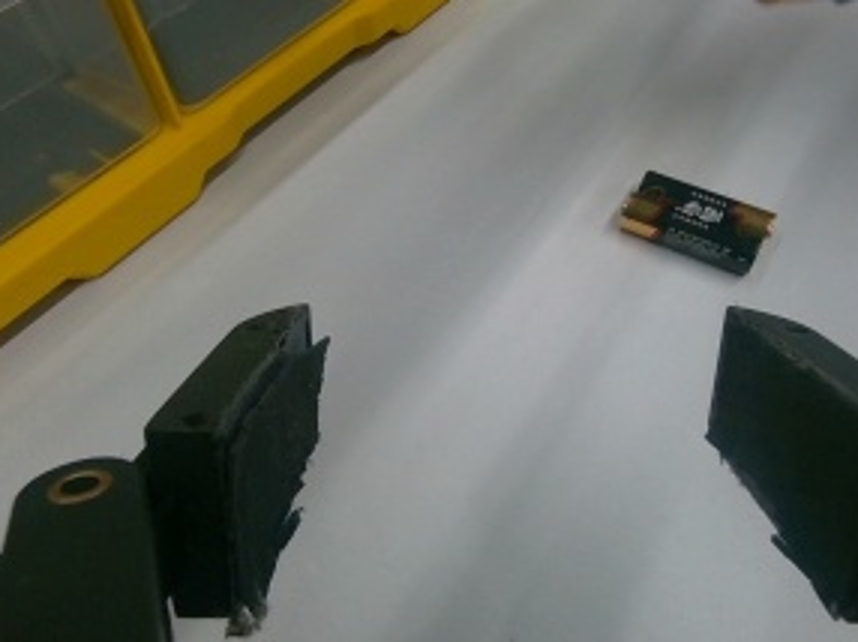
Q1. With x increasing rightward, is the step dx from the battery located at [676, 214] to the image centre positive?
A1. No.

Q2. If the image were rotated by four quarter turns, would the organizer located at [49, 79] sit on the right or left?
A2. Left.

